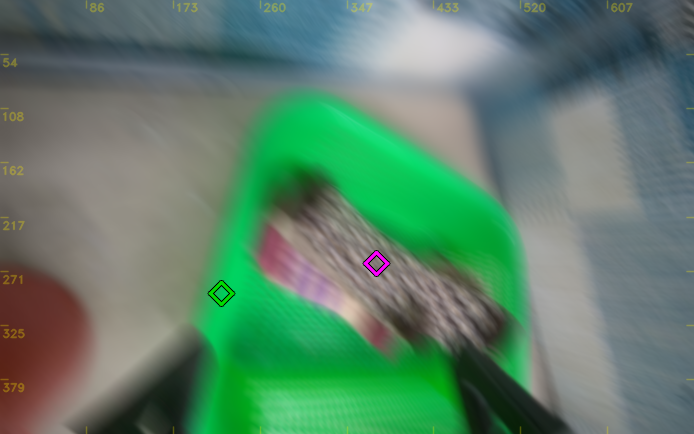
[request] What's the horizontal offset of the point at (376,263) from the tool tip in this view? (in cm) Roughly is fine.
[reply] right by 4 cm
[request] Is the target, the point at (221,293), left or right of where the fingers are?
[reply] left
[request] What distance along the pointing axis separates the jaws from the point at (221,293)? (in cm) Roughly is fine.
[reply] 6 cm
